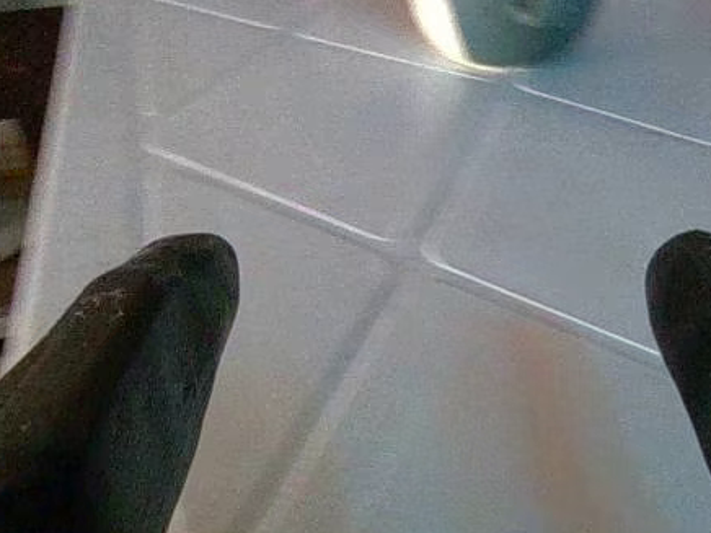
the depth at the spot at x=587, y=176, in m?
It's about 0.208 metres away.

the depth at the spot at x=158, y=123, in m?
It's about 0.236 metres away.

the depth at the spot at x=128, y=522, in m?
It's about 0.071 metres away.

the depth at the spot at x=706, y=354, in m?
It's about 0.081 metres away.

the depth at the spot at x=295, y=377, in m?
It's about 0.149 metres away.

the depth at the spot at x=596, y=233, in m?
It's about 0.186 metres away.

